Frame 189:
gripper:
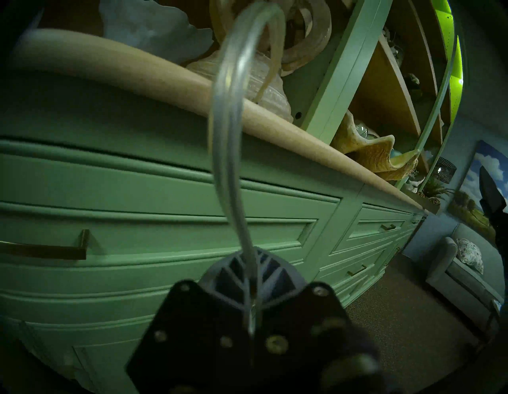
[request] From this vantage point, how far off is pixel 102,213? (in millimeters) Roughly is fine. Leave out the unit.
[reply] 120
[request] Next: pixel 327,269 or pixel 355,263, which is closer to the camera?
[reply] pixel 327,269
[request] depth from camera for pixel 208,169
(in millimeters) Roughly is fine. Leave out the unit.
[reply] 147
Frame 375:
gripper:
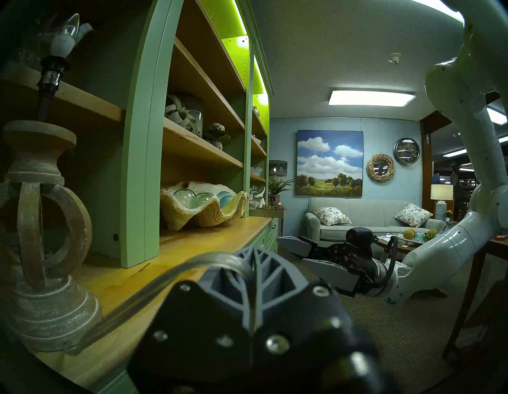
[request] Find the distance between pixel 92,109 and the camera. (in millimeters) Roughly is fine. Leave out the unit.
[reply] 287
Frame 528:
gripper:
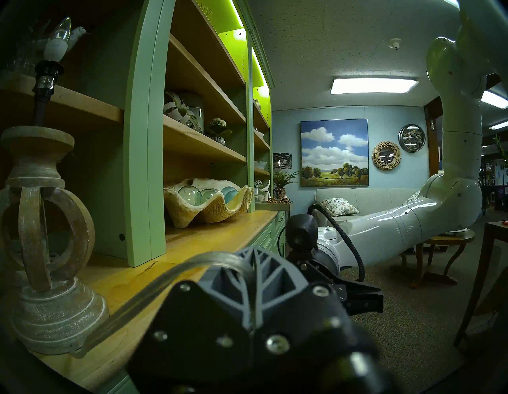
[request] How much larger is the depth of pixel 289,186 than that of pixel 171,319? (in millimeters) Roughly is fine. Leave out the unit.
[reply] 3536
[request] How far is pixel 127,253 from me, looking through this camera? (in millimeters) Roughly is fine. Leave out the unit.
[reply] 365
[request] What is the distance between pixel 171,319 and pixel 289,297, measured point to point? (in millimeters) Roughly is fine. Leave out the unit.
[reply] 44
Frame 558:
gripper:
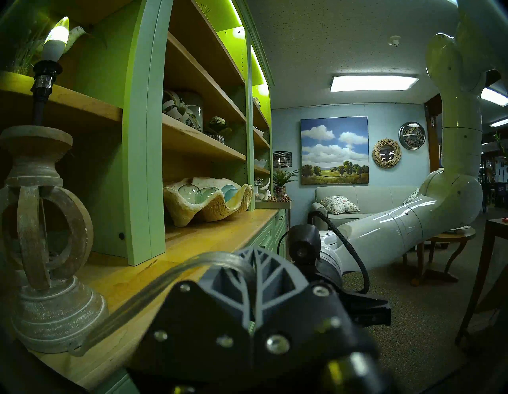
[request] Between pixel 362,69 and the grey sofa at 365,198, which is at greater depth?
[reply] grey sofa at 365,198
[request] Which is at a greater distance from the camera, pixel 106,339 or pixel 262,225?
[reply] pixel 262,225
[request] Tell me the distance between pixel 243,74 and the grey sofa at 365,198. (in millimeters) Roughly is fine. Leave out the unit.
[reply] 2860
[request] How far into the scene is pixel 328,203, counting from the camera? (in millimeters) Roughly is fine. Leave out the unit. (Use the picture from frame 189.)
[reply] 293
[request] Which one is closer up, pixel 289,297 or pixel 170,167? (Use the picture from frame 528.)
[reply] pixel 289,297
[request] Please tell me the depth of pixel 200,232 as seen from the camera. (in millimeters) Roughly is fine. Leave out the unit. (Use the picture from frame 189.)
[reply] 184
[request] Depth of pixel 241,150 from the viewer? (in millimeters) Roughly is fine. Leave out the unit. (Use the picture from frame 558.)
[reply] 1283
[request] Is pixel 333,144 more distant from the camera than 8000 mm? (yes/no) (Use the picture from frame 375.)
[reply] no
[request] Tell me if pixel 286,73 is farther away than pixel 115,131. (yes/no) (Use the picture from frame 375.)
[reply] yes
